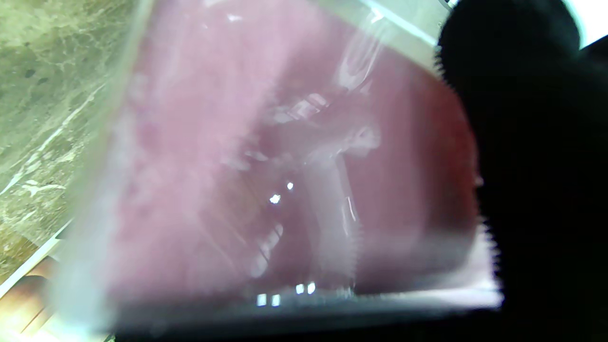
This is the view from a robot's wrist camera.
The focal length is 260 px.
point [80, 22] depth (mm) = 156
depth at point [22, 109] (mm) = 165
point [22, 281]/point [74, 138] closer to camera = point [74, 138]
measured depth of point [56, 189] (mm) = 274
